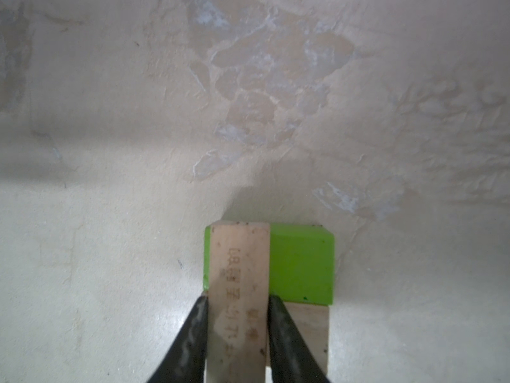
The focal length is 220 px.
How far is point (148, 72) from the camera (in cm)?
14.4
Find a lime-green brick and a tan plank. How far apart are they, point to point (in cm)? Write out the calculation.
Lime-green brick: at (301, 272), depth ≈ 9.7 cm
Tan plank: at (239, 248), depth ≈ 8.7 cm
Offset across the image ≈ 3.0 cm
Depth offset = 9.7 − 8.7 = 1.0 cm
Distance = √(offset across the image² + depth offset²) = √(3.0² + 1.0²) = 3.2 cm
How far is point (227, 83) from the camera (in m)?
0.135
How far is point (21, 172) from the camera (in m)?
0.161
